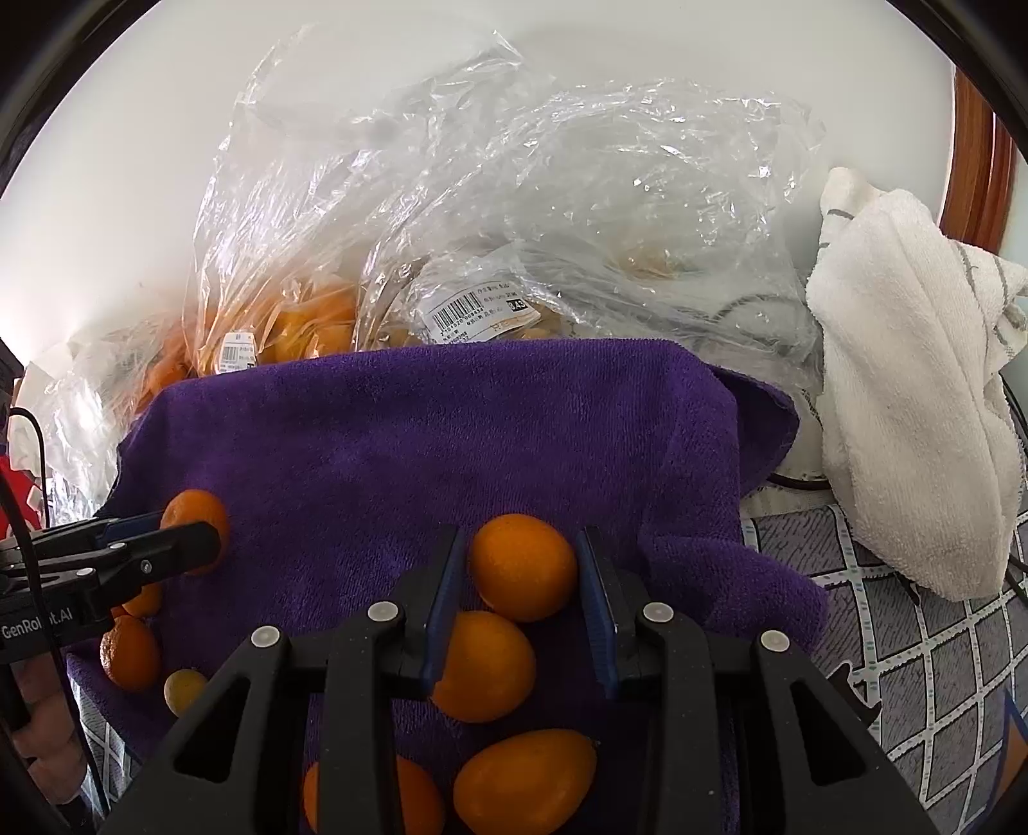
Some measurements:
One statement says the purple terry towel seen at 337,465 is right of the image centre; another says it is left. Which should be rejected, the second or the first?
The first
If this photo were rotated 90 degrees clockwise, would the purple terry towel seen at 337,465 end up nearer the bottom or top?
Top
